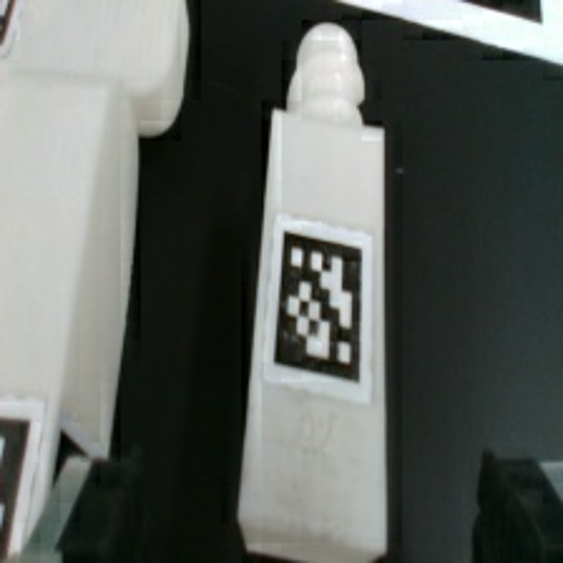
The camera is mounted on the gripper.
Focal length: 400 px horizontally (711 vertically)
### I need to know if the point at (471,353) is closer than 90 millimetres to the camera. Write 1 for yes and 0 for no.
0

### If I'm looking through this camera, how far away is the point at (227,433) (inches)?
4.6 inches

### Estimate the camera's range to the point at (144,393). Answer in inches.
4.7 inches

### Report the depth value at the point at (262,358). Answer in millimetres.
91 millimetres

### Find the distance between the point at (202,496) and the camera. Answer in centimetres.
11.2 centimetres

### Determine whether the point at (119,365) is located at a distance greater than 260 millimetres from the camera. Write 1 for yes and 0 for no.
0

